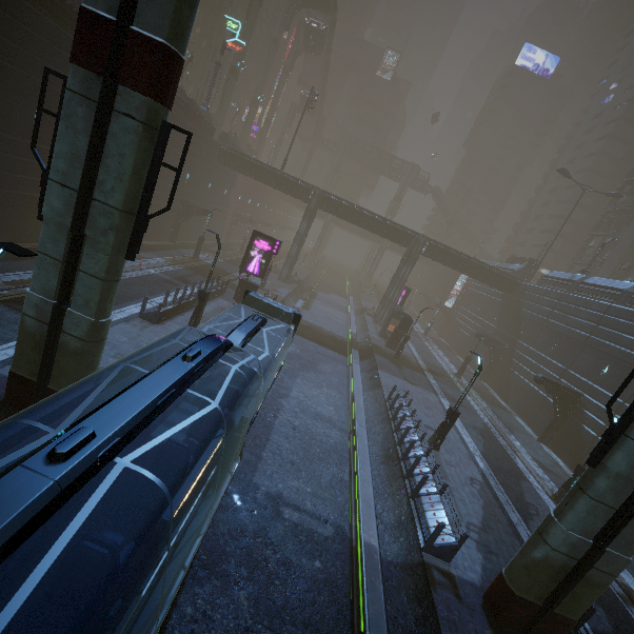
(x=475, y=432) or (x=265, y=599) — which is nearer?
(x=265, y=599)

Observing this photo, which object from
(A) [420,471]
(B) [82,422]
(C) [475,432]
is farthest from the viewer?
(C) [475,432]

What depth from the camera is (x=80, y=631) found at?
426 centimetres

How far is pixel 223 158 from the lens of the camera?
40186 millimetres

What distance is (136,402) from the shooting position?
14.3 feet

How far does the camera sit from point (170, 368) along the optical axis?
5433mm

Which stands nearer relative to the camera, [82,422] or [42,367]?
[82,422]

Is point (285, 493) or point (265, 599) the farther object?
point (285, 493)

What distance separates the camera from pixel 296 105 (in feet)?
248

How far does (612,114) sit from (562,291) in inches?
2165

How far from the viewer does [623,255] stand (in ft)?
153

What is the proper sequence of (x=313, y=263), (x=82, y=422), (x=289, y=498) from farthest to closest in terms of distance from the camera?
1. (x=313, y=263)
2. (x=289, y=498)
3. (x=82, y=422)

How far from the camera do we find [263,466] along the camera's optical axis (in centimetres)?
1322

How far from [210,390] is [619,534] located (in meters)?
11.7

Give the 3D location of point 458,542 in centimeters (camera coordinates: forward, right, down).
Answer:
(1094, 461, 738)

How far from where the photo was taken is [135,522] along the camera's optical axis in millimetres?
4846

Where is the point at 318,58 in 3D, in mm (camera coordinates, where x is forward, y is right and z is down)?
(62912, 185, -47495)

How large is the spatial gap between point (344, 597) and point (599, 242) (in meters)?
63.1

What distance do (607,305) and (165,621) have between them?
34.0 metres

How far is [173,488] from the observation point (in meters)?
5.16

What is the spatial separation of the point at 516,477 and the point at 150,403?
21.6 m

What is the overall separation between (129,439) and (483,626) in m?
11.5

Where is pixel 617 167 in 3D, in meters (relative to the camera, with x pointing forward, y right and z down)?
(62.86, 54.65, -27.09)
